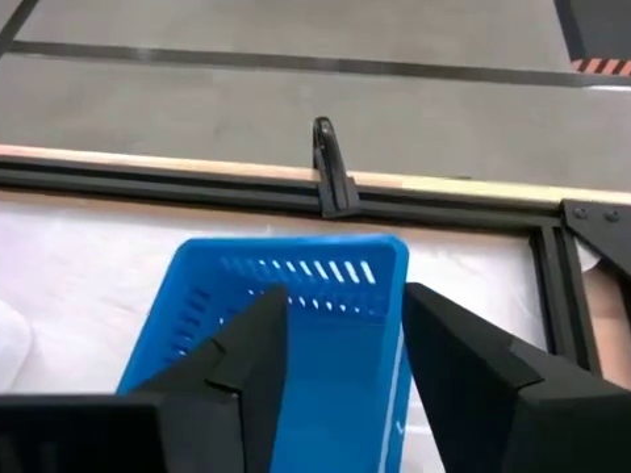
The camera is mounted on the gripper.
Question: Which lies at the greater depth: point column 472, row 296 or point column 489, row 382? Reply in plain English.
Answer: In terms of distance to the camera, between point column 472, row 296 and point column 489, row 382 the larger belongs to point column 472, row 296.

Question: Give the depth of point column 481, row 66 relative to the camera. Reply in plain English.
Answer: Seen from the camera, point column 481, row 66 lies at a depth of 1.54 metres.

Question: If you stretched a string from point column 609, row 197 straight to point column 101, row 104, how long would it be? Reply in plain English.
Answer: A string stretched from point column 609, row 197 to point column 101, row 104 would measure 1.53 metres.

Question: Which is the far one, point column 609, row 197 or point column 208, row 117? Reply in plain English.
Answer: Between point column 208, row 117 and point column 609, row 197, the one that lies farther from the camera is point column 208, row 117.

Question: Please give distance of point column 208, row 117 from point column 278, row 91. Reply in plain English.
Answer: The distance separating point column 208, row 117 and point column 278, row 91 is roughly 0.26 metres.

Question: Point column 101, row 104 is how far from the camera? Reply in plain English.
Answer: By my estimate, point column 101, row 104 is 1.44 metres from the camera.

Question: Estimate depth: point column 278, row 91. Reply in plain English.
Answer: In this image, the depth of point column 278, row 91 is roughly 1.47 metres.

